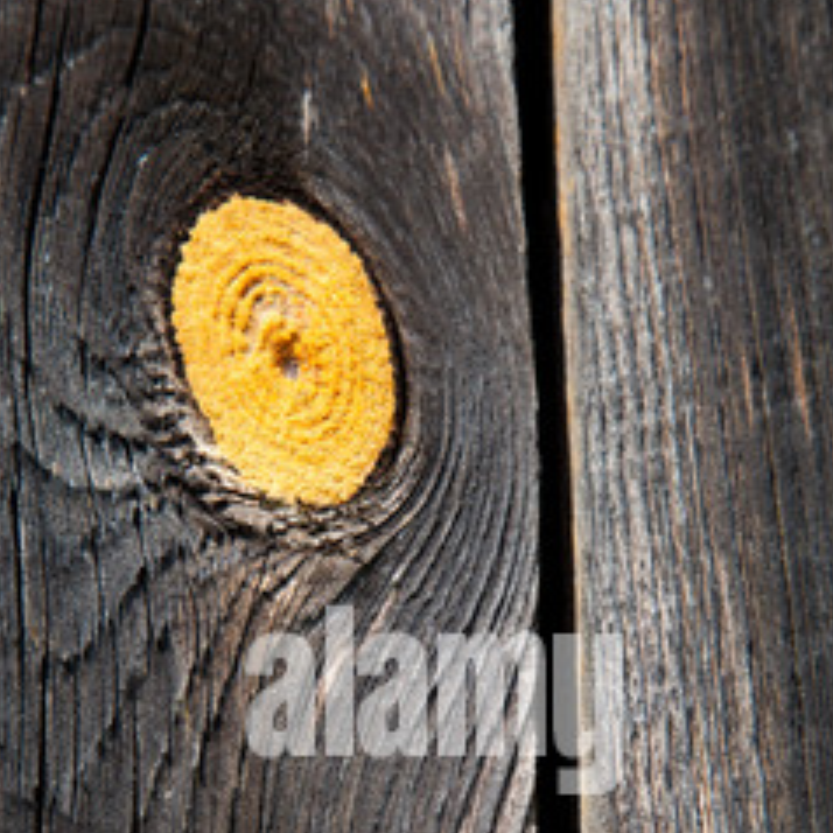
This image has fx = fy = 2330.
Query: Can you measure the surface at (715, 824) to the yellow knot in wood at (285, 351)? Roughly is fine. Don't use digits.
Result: seven centimetres
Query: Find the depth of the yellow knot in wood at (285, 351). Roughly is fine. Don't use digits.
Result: twenty-five centimetres
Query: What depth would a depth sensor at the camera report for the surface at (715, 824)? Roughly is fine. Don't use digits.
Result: twenty-six centimetres
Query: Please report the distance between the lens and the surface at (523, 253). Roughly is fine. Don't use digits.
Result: twenty-seven centimetres
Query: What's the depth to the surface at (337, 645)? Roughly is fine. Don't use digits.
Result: twenty-five centimetres
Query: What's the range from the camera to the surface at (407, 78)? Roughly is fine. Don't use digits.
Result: twenty-six centimetres
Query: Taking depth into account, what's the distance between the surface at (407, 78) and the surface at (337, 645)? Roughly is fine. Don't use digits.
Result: seven centimetres
